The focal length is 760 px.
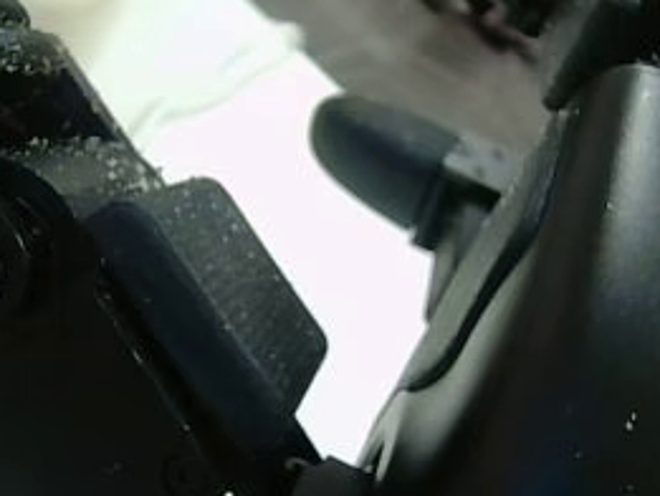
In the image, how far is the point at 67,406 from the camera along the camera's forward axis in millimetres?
68

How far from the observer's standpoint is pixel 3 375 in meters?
0.068

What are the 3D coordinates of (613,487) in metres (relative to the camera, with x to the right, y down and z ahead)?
(0.019, 0.016, 0.049)

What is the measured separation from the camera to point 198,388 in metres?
0.068

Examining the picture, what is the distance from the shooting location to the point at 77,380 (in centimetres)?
6.7

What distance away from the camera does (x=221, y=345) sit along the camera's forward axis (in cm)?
6.8

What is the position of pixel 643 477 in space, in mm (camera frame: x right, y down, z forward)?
(21, 15, 49)

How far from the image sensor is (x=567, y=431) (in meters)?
0.051

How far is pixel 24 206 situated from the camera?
0.066m

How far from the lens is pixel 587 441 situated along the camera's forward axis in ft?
0.165

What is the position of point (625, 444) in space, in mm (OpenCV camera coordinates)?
(20, 13, 50)

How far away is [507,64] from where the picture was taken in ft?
10.402
